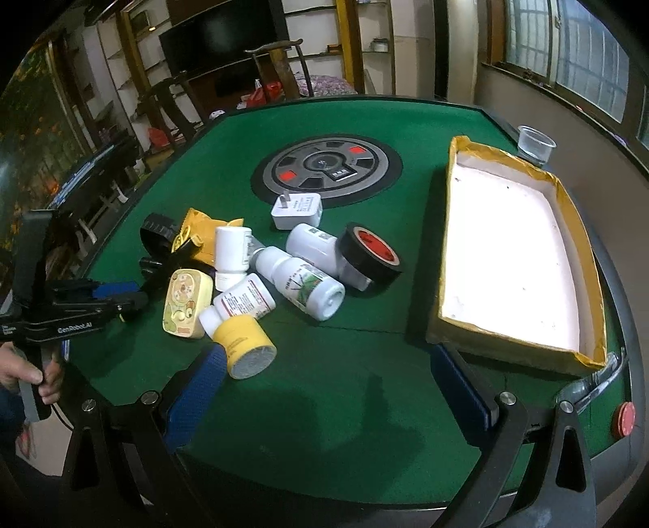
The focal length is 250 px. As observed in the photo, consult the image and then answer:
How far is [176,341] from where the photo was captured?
20.7 cm

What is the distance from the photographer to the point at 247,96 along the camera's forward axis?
1.66m

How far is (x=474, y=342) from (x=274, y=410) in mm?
150

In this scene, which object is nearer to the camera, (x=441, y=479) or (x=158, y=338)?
(x=441, y=479)

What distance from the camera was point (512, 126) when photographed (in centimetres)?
41.9

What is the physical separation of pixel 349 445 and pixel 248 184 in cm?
34.9

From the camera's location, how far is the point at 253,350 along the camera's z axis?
15.6 cm

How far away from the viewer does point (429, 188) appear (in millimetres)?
289

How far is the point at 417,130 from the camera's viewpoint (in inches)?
15.77

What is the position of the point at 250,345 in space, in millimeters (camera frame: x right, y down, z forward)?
(-49, 44, 155)

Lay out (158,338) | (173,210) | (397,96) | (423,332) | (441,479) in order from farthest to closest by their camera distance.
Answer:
1. (397,96)
2. (173,210)
3. (158,338)
4. (423,332)
5. (441,479)

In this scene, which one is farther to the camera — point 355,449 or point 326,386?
point 326,386

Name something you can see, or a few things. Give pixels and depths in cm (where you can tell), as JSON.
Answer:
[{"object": "plastic cup", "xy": [536, 144]}, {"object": "cardboard box", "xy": [503, 345], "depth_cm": 13.2}, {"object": "yellow jar", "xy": [243, 345], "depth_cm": 15.4}, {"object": "white charger", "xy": [296, 211], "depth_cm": 25.1}, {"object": "black tape roll", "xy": [369, 252], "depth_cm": 18.3}]

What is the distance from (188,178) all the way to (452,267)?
46.1cm

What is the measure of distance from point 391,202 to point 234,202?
210mm

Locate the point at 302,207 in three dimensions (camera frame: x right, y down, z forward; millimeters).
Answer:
(-24, -73, 254)

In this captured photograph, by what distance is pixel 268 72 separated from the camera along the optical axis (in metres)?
1.27

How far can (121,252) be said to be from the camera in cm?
30.7
